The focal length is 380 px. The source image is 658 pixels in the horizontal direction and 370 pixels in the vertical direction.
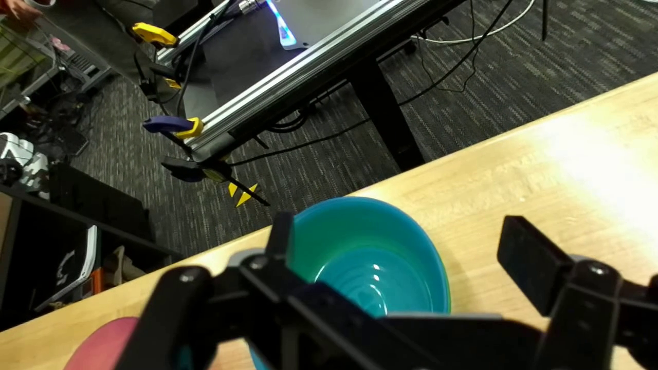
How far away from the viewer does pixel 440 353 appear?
0.256 ft

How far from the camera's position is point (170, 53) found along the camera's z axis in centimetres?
68.1

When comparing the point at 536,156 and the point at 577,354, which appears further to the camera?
the point at 536,156

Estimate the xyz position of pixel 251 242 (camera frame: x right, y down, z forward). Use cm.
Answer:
(-6.7, 4.9, 32.2)

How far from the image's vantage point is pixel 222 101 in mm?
596

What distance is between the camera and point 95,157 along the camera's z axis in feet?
8.080

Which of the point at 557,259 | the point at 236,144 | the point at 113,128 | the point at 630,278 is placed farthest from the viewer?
the point at 113,128

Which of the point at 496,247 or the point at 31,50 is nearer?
the point at 496,247

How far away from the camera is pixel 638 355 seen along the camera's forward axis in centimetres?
11.3

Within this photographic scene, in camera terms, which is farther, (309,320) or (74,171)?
(74,171)

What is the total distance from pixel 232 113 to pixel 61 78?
10.769 ft

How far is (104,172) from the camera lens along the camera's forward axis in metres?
2.321

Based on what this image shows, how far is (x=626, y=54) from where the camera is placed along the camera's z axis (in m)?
1.219

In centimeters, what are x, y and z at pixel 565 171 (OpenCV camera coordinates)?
(14.8, -0.9, 23.7)

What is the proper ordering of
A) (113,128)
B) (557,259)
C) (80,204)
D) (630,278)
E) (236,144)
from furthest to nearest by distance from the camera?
(113,128) > (80,204) > (236,144) > (630,278) > (557,259)

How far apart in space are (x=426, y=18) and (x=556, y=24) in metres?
1.169

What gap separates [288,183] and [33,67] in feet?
8.452

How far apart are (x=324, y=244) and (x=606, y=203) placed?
175 mm

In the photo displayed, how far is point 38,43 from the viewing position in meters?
2.755

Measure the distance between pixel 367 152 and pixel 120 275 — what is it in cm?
99.7

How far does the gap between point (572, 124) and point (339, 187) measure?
4.020 ft

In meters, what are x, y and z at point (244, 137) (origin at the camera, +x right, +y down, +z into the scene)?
(-0.128, -0.072, 0.570)

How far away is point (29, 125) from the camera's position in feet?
9.947
